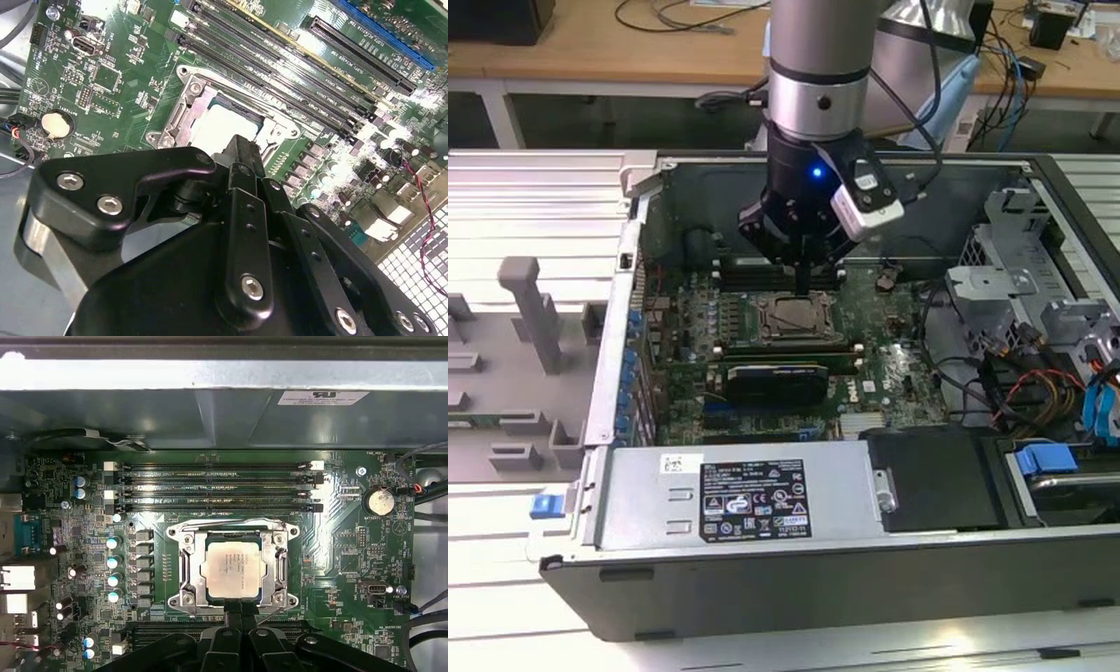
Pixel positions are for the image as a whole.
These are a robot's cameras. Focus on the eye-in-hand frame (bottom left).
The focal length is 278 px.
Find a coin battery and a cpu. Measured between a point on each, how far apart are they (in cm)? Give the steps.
Coin battery: pixel (381, 502), depth ~ 21.2 cm
Cpu: pixel (234, 571), depth ~ 21.2 cm
Gap in the image plane ~ 12.5 cm
Depth gap = 21.2 - 21.2 = 0.0 cm
Distance = sqrt(gap in the image plane**2 + depth gap**2) = sqrt(12.5**2 + 0.0**2) = 12.5 cm
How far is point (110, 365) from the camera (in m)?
0.064
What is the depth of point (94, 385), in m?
0.064
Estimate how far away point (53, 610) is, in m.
0.220
